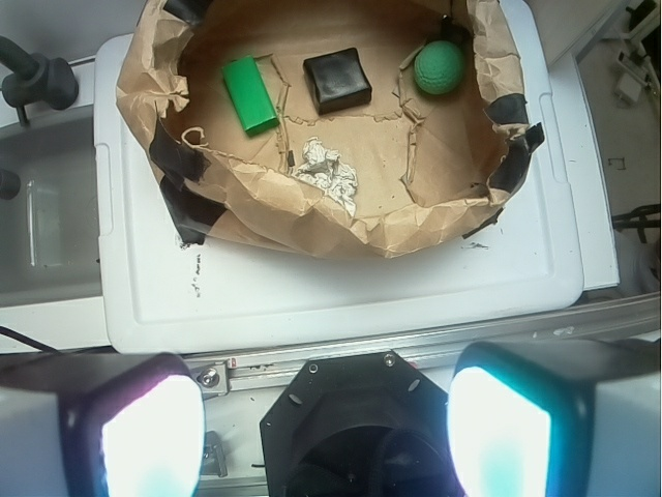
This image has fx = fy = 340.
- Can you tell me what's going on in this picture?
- A robot's gripper is above an open brown paper bag on a white plastic surface, with a green block, a black block, a green ball and a crumpled silvery wrapper inside the bag.
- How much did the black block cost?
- The photo can't tell me what the black block cost.
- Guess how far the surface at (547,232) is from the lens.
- 290 mm.
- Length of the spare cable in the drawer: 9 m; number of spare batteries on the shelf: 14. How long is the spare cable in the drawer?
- It's 9 m long.
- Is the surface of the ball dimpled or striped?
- Dimpled
